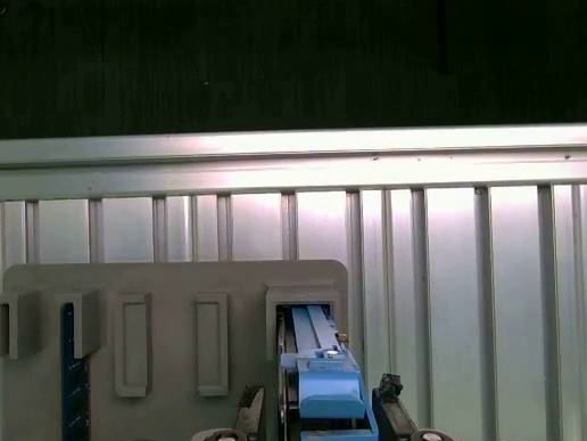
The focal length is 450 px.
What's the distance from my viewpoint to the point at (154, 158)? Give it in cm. 27.5 cm.
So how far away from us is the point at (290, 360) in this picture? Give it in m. 0.149 m.
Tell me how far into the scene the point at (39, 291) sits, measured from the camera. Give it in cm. 26.2 cm.
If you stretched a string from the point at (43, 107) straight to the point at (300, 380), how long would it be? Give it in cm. 119.6 cm.
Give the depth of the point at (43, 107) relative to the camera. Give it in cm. 109.5 cm.
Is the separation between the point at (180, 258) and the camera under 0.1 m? No.
